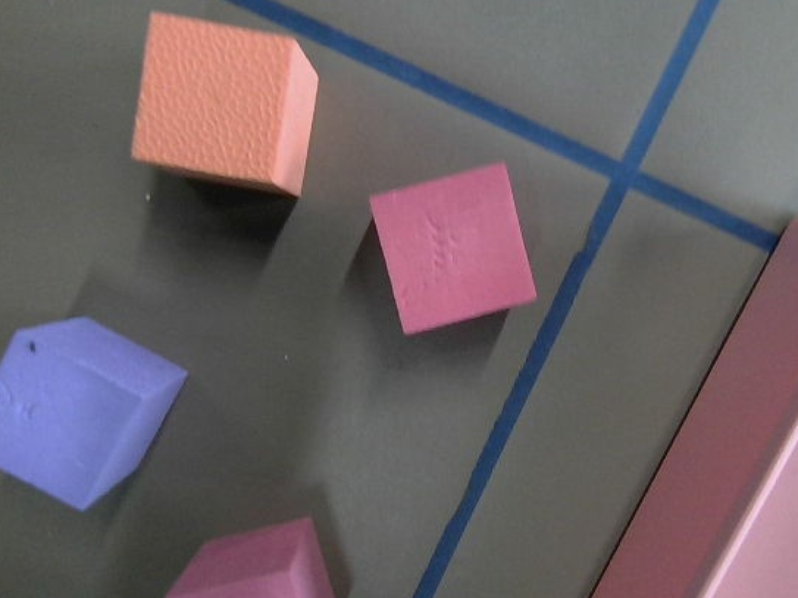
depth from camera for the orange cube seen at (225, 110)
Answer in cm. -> about 27.8 centimetres
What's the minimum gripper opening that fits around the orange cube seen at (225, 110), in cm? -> about 7.5 centimetres
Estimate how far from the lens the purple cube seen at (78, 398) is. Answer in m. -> about 0.291 metres
